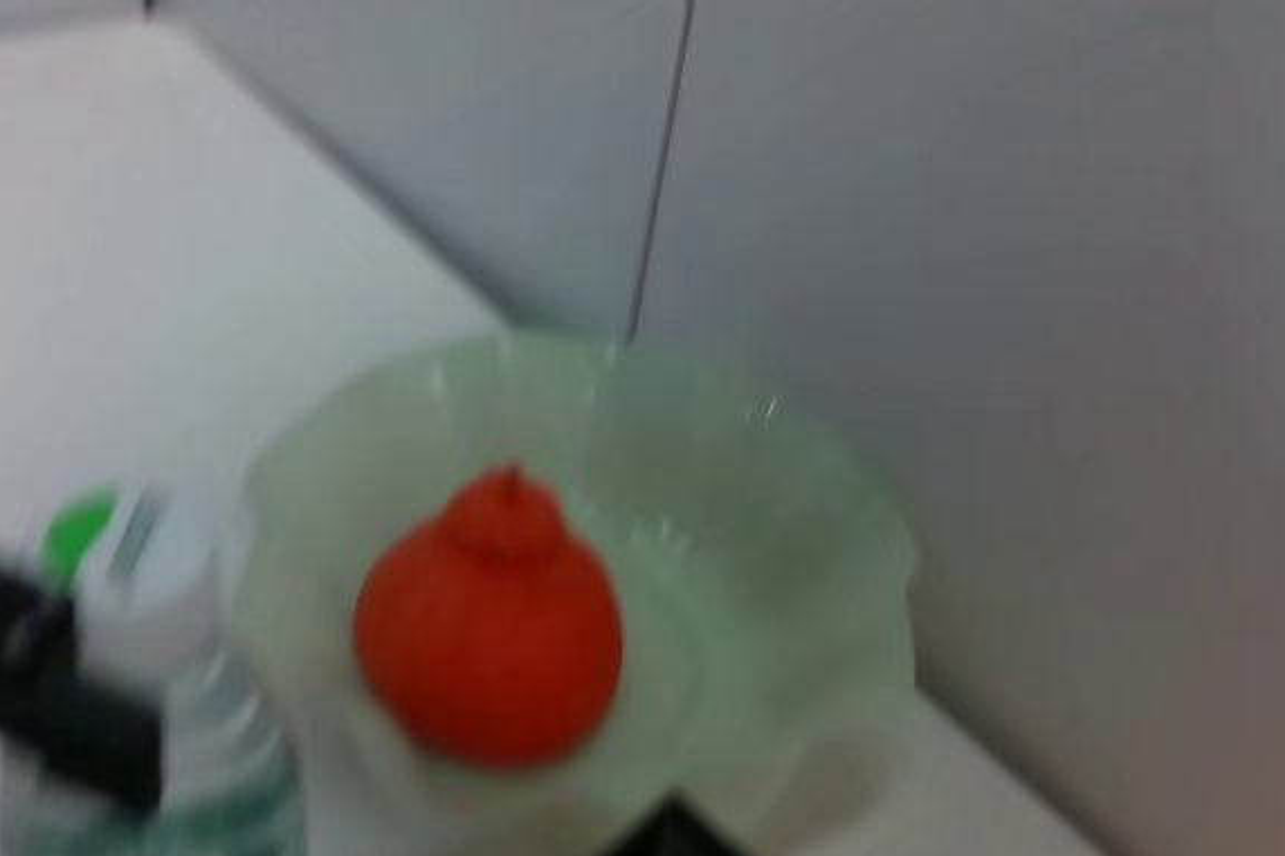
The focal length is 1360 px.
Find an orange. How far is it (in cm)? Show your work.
Location: (488, 616)
Opposite edges: (411, 531), (582, 740)
Size in the image = sqrt((582 - 411)^2 + (740 - 531)^2) = 270 px
True size: about 8.4 cm
Depth = focal length * true size / size in the image = 1360 * 8.4 / 270 = 42.3 cm
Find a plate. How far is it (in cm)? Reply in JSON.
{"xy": [816, 542], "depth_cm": 47.8}
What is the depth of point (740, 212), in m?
0.508
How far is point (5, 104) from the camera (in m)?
0.675
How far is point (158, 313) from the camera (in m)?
0.577
